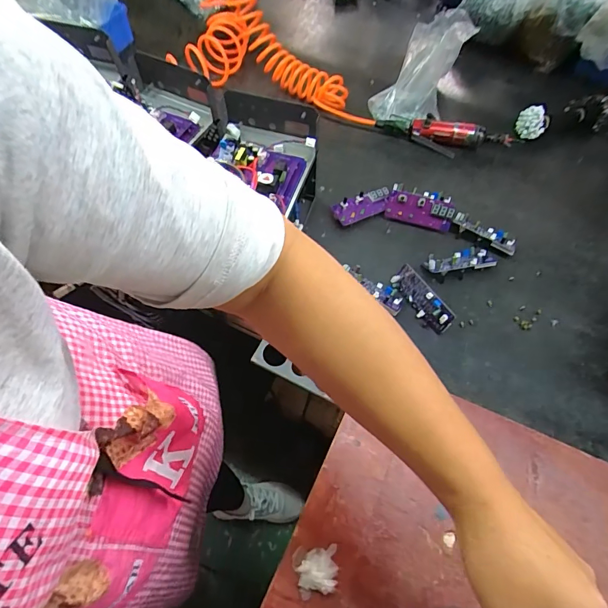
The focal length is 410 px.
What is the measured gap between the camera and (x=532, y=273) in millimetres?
685

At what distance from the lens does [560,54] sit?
0.925 meters

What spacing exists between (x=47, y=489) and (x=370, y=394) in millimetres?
188

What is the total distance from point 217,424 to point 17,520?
0.420 m

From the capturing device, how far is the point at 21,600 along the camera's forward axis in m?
0.203

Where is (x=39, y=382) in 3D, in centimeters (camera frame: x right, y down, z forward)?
(-12.2, 3.6, 18.9)

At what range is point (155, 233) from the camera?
7.97 inches

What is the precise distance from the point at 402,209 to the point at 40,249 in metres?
0.635

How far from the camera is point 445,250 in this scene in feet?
2.345

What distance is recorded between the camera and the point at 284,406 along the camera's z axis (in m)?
1.163

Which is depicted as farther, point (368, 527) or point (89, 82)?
point (368, 527)

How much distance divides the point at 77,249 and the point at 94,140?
1.87 inches

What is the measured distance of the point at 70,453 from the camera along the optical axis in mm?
210

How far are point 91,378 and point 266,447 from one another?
796mm

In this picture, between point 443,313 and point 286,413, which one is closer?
point 443,313

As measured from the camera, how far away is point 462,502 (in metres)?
0.260

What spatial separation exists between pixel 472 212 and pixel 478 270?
0.131m

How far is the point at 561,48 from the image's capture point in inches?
36.17

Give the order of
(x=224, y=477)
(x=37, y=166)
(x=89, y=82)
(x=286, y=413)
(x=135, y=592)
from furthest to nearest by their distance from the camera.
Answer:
(x=286, y=413)
(x=224, y=477)
(x=135, y=592)
(x=89, y=82)
(x=37, y=166)

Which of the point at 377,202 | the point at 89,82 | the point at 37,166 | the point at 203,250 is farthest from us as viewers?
the point at 377,202

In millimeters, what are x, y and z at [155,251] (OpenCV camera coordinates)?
(-75, -26, 206)

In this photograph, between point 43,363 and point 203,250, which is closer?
point 43,363

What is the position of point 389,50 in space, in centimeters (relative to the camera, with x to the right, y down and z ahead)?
(20.8, -61.6, 98.8)
